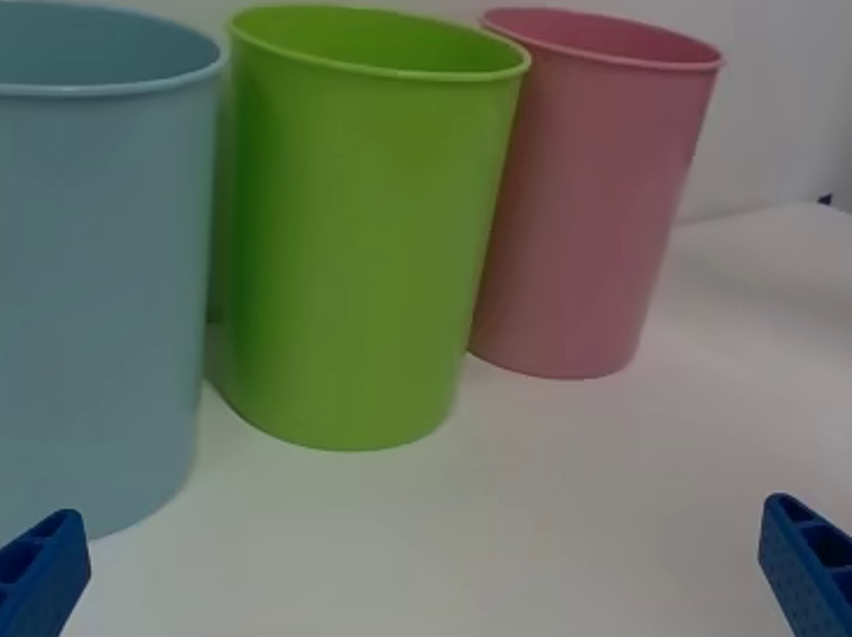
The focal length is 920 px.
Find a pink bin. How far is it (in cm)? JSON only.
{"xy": [587, 187], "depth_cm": 56.1}
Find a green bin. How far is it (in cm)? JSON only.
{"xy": [366, 224], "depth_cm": 45.9}
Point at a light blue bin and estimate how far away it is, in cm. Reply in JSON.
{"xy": [40, 256], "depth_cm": 35.8}
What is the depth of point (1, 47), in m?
0.460
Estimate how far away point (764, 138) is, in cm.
97.3
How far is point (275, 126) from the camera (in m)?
0.457
